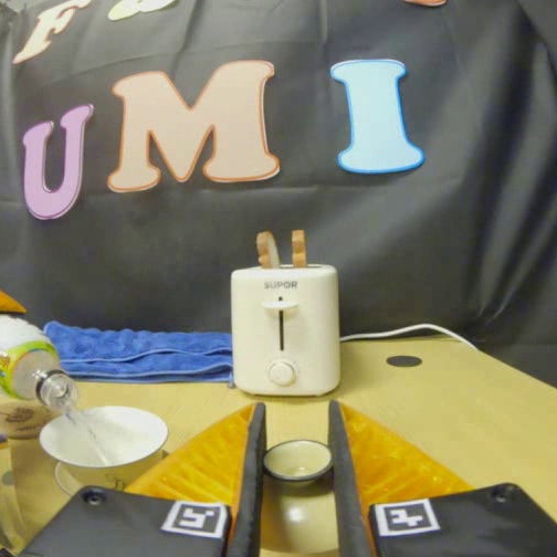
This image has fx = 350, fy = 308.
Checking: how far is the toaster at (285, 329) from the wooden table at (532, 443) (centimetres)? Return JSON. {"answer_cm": 31.5}
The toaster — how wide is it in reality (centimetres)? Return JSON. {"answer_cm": 13.3}
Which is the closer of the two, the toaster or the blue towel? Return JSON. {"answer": "toaster"}
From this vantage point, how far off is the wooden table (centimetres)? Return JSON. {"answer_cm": 24.6}
